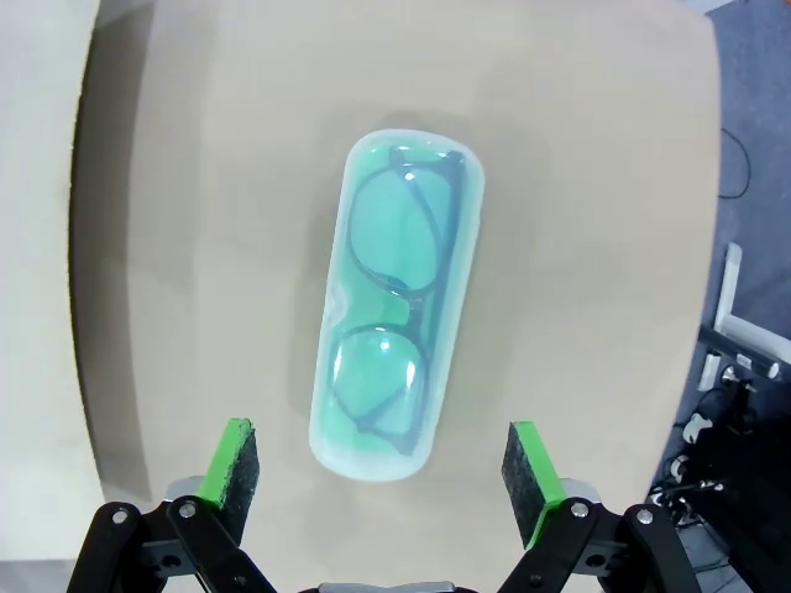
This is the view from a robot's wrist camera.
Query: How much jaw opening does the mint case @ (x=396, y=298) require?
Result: ~71 millimeters
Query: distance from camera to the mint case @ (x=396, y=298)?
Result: ~221 millimeters
